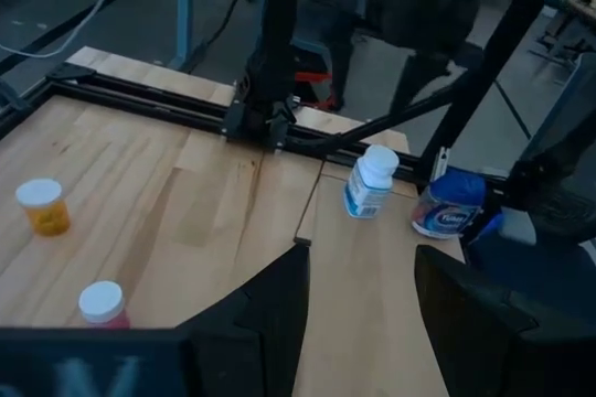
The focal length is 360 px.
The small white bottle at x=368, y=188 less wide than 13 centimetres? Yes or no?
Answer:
yes
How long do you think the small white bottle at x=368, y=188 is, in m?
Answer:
Roughly 0.092 metres at its longest.
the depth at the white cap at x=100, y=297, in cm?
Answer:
It's 36.5 centimetres away.
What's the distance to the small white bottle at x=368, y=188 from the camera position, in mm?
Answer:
415 millimetres, roughly.
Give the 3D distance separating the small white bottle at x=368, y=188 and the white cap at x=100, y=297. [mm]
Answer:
I get 306 millimetres.
